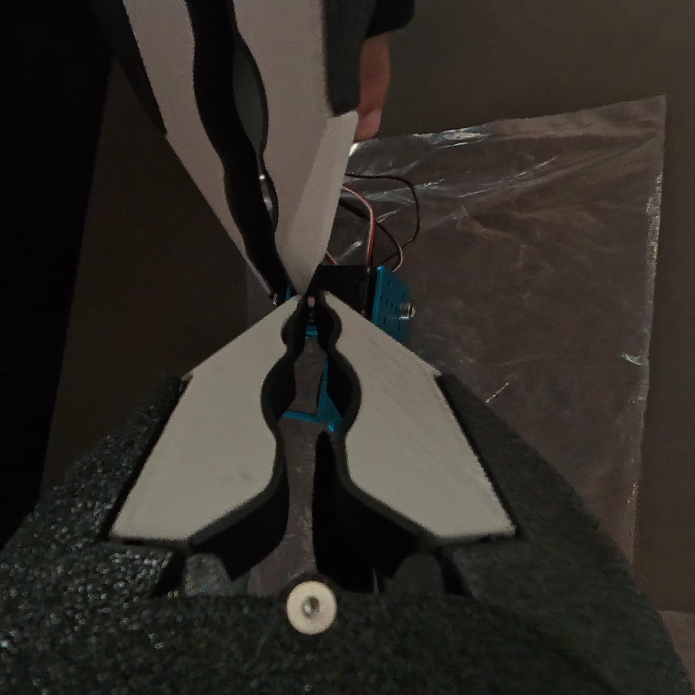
**which of the black servo at (340,276) and the spot at (495,209) does the camera see from farther away**
The spot at (495,209).

**Which has more distance from the camera: the spot at (420,515) or the spot at (616,90)?**
The spot at (616,90).

**Where along the depth axis is the small blue metal bracket at (390,295), counting from the camera?**
162 mm.

**quick q: the spot at (508,356) farther from cam than the spot at (244,311)?**
Nope.

**Tell me the depth offset from the spot at (241,109) to the spot at (644,239).**
30 mm.

